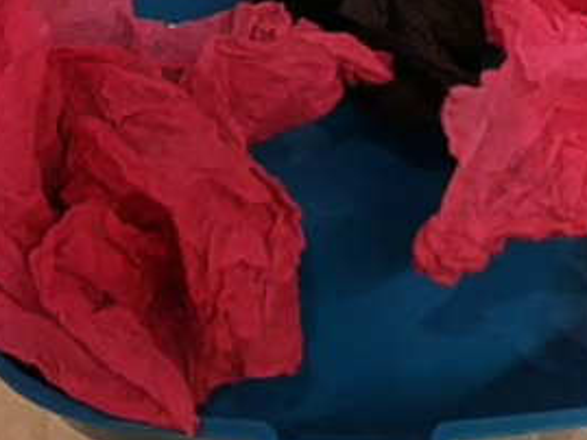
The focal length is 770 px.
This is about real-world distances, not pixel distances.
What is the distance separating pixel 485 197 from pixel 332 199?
0.037 m

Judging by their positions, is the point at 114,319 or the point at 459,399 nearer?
the point at 114,319

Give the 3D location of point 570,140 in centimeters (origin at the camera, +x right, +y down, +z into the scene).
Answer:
(3.8, -1.1, 10.1)

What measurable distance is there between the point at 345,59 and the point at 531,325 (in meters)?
0.054

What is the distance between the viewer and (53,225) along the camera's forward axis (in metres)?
0.094

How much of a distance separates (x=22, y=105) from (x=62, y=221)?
0.052ft

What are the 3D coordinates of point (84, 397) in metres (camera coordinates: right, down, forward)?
(-0.025, 0.021, 0.089)

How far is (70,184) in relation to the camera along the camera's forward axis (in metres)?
0.099

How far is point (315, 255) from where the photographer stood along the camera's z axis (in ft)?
0.423

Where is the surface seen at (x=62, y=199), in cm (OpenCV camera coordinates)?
(-3.1, -0.3, 10.0)

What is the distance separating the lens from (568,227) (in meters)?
0.103

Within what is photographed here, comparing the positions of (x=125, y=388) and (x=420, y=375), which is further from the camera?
(x=420, y=375)

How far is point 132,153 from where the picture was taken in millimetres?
98

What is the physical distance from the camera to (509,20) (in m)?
0.127

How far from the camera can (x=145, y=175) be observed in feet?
0.315

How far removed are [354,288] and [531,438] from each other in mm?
41

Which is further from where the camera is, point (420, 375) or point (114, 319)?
point (420, 375)

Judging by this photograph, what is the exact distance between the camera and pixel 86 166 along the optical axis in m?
0.098

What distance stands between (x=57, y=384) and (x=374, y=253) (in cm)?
6.0

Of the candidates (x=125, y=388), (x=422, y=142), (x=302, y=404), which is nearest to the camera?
(x=125, y=388)

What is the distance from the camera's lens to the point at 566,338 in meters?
0.123

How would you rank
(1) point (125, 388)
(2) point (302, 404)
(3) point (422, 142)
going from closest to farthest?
(1) point (125, 388), (2) point (302, 404), (3) point (422, 142)

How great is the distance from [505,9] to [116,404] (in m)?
0.091
